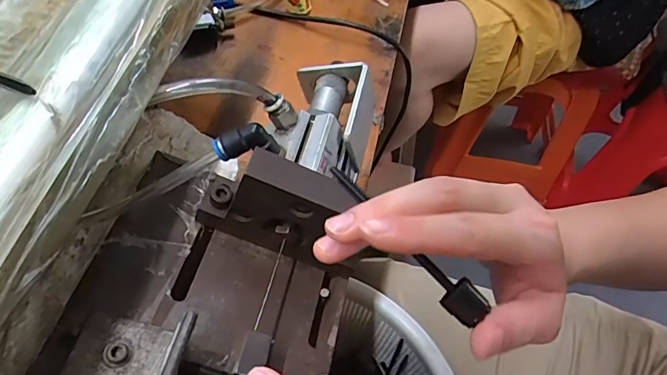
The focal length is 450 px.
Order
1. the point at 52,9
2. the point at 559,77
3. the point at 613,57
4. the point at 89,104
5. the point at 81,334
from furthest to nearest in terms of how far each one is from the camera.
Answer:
the point at 559,77 > the point at 613,57 > the point at 52,9 > the point at 81,334 > the point at 89,104

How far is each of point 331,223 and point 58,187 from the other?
0.112 meters

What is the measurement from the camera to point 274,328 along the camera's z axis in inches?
10.59

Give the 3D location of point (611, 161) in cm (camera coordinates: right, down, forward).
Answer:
(60.0, -5.6, 97.9)

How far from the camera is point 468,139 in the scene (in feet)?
3.778

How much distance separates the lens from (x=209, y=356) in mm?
246

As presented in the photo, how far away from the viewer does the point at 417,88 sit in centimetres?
71.7

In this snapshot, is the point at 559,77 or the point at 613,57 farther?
the point at 559,77

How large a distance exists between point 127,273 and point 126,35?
12.7 cm

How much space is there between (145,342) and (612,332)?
1.381ft

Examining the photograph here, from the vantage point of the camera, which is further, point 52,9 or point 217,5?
point 217,5

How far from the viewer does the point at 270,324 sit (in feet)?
0.885

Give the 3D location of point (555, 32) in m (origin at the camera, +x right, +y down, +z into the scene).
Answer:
(0.361, -0.251, 0.738)

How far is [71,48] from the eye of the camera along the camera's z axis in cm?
21.1

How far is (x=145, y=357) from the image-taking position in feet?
0.758

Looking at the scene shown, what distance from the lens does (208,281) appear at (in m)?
0.267

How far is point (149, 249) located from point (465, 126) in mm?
960

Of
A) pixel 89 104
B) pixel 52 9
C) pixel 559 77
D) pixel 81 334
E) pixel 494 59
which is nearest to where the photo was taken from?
pixel 89 104

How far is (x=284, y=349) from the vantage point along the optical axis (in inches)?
10.42

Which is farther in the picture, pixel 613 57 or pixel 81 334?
pixel 613 57

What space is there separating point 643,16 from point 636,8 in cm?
2.2

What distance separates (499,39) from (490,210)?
58.6 cm

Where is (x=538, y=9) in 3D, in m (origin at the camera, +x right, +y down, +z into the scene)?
(0.326, -0.283, 0.722)
